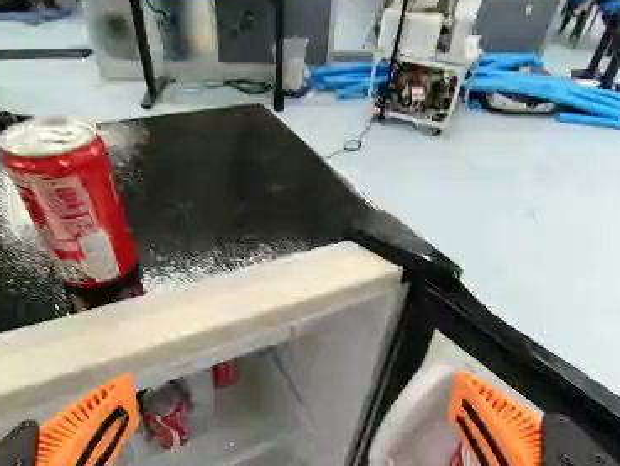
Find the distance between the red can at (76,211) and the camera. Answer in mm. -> approx. 248 mm
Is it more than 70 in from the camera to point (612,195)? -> yes
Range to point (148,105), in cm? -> approx. 284.8 cm
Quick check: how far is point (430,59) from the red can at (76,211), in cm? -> approx. 271.2 cm
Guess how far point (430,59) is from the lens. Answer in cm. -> approx. 261.7 cm
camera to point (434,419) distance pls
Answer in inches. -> approx. 12.4 in
